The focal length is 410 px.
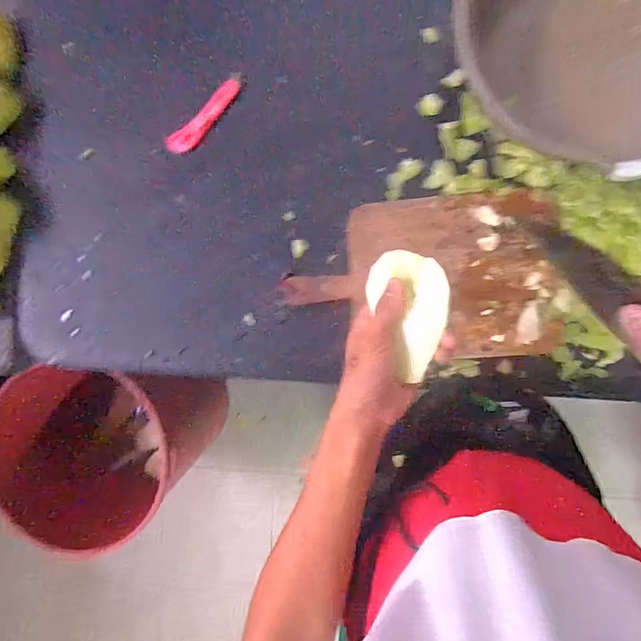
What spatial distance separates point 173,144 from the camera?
64.5 cm

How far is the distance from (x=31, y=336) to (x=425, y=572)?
2.268 feet

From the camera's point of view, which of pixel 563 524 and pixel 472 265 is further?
pixel 472 265

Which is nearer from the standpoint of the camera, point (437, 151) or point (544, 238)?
point (544, 238)

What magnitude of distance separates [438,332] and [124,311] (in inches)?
22.99

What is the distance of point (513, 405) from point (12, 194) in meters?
0.848

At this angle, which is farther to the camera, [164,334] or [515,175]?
[164,334]

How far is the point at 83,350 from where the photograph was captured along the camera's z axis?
2.277 feet

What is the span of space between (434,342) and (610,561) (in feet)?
0.624

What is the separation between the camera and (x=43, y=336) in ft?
2.242

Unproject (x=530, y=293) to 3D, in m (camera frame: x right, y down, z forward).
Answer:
(0.293, -0.038, 0.576)

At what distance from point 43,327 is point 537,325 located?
77.8cm

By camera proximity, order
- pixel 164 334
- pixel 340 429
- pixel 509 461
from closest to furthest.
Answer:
1. pixel 340 429
2. pixel 509 461
3. pixel 164 334

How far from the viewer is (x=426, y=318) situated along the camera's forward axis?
13.67 inches

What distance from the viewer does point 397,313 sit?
352mm

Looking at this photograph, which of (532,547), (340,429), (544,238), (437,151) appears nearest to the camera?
(532,547)

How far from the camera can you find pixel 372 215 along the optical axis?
0.605 metres

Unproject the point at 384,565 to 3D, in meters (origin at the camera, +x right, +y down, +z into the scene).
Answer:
(0.057, 0.219, 0.369)

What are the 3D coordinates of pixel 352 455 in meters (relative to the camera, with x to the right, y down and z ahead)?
(0.028, 0.117, 0.358)

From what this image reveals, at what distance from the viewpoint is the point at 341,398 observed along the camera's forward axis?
1.185 feet

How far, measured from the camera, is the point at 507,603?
0.801 ft

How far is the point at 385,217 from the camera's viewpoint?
605mm

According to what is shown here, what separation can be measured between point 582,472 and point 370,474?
243 mm
